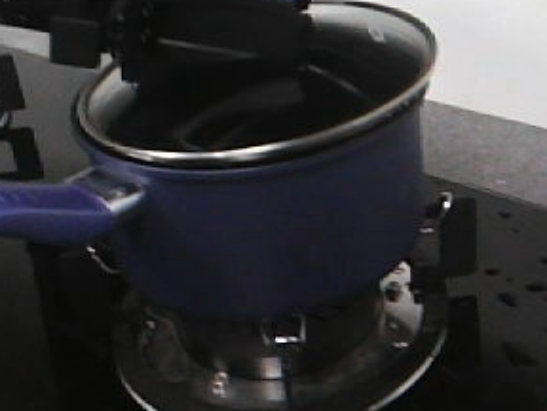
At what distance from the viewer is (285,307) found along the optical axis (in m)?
0.39

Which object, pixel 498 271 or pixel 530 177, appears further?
pixel 530 177

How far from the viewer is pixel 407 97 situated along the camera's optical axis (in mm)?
381

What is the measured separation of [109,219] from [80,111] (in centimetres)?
6.5

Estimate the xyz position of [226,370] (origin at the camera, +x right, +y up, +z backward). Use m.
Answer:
(-0.022, -0.078, -0.459)

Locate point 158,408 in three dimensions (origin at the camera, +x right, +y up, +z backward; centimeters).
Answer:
(-5.4, -9.4, -45.8)

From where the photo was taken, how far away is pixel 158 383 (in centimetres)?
47.0

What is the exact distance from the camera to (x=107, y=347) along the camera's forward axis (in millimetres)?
519

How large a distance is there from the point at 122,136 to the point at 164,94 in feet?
0.11

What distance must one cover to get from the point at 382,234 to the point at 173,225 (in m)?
0.09

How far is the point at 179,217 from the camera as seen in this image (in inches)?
14.82

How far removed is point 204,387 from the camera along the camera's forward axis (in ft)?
1.51

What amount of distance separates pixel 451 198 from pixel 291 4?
0.14 m

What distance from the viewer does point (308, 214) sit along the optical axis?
0.37m

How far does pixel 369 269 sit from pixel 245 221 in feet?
0.21

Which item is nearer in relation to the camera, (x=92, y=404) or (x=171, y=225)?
(x=171, y=225)

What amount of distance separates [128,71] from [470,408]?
220 mm

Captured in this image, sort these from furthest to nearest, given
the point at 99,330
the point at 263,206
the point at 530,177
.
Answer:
the point at 530,177
the point at 99,330
the point at 263,206

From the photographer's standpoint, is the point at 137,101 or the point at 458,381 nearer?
the point at 137,101

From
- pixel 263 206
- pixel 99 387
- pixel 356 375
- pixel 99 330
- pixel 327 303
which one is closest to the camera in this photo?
pixel 263 206

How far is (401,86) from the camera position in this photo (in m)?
0.39

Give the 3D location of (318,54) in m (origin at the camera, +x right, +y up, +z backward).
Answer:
(0.020, 0.069, -0.423)

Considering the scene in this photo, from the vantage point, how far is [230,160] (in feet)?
1.17
